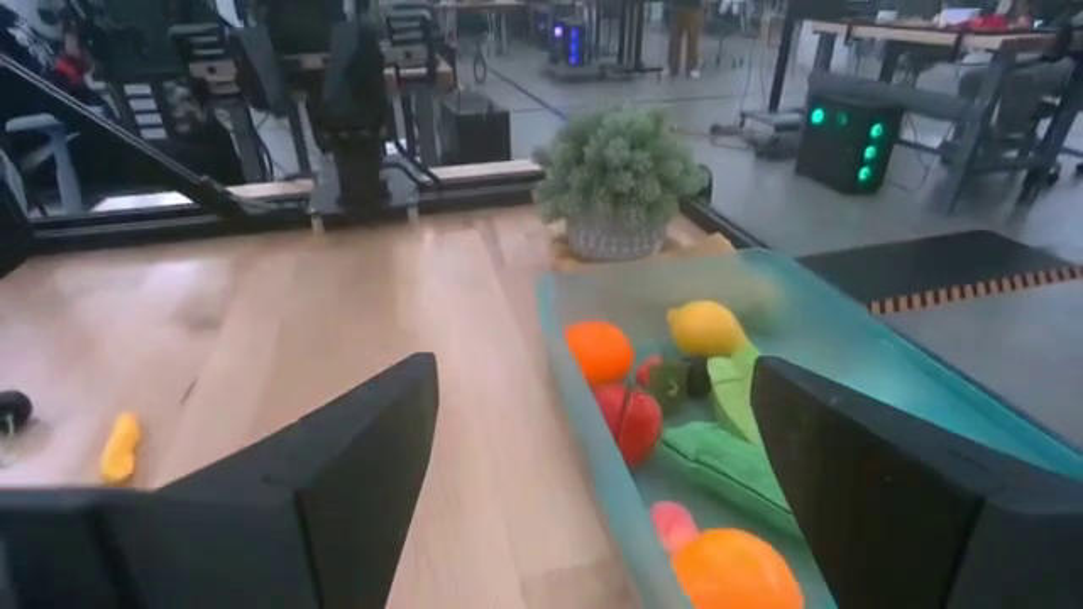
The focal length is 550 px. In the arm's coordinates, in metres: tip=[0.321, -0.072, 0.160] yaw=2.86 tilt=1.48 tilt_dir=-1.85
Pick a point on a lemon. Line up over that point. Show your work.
Lemon: pixel (704, 327)
Going straight down, the gripper lands: below the image
Gap right in the image ≈ 0.101 m
Gap up in the image ≈ 0.245 m
Image right, in the arm's axes = (cos(yaw), sin(yaw)) = (cos(2.86), sin(2.86)) = (-0.961, 0.278)
Image up, in the arm's axes = (-sin(yaw), cos(yaw)) = (-0.278, -0.961)
Move = gap right × image right + gap up × image up = 0.101 × (-0.961, 0.278) + 0.245 × (-0.278, -0.961) = (-0.165, -0.207) m
Goal = tip + move = (0.321, -0.072) + (-0.165, -0.207) = (0.156, -0.279) m
Distance to move = √((-0.165)² + (-0.207)²) = 0.265 m
Lined up to begin with (within 0.02 m)? 0.265 ≥ 0.02, so no
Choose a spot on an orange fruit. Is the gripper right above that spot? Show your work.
Orange fruit: pixel (599, 345)
Going straight down, the gripper lands: below the image
Gap right in the image ≈ 0.026 m
Gap up in the image ≈ 0.222 m
Image right, in the arm's axes = (cos(yaw), sin(yaw)) = (cos(2.86), sin(2.86)) = (-0.961, 0.278)
Image up, in the arm's axes = (-sin(yaw), cos(yaw)) = (-0.278, -0.961)
Move = gap right × image right + gap up × image up = 0.026 × (-0.961, 0.278) + 0.222 × (-0.278, -0.961) = (-0.087, -0.206) m
Goal = tip + move = (0.321, -0.072) + (-0.087, -0.206) = (0.234, -0.278) m
Distance to move = √((-0.087)² + (-0.206)²) = 0.224 m
Lined up (within 0.02 m)? 0.224 ≥ 0.02, so no
